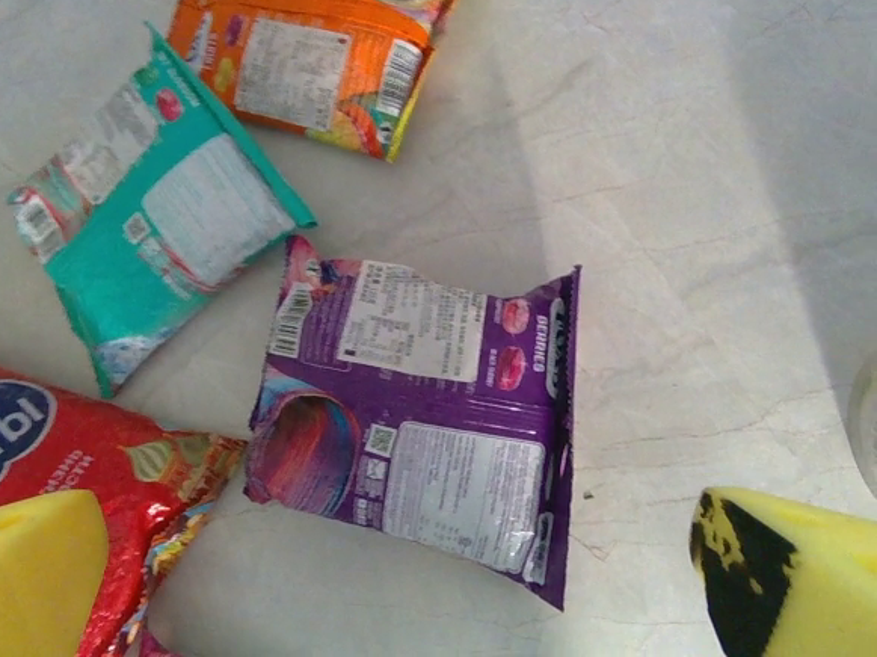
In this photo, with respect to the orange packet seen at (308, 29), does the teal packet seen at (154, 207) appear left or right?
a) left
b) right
a

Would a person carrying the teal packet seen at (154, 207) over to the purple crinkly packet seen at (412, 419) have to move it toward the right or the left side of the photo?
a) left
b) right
b

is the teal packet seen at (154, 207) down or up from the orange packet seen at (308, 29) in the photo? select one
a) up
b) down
b

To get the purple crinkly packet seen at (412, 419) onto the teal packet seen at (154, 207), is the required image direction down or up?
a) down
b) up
b

